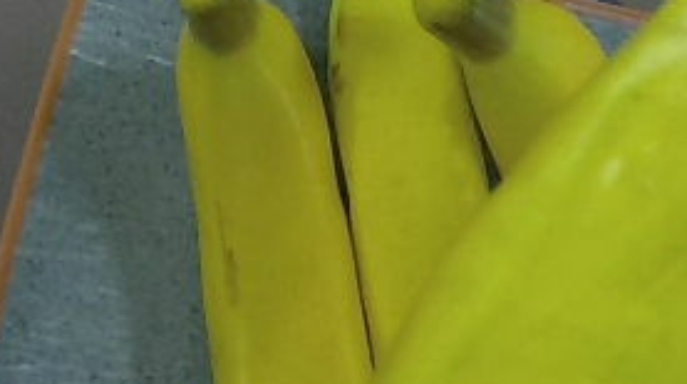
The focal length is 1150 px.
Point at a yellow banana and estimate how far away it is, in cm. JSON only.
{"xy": [286, 338], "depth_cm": 25.0}
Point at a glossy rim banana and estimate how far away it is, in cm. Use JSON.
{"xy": [574, 343], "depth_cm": 14.9}
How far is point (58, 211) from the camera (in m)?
0.28
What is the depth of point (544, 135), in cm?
16.7
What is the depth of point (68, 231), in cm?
27.7
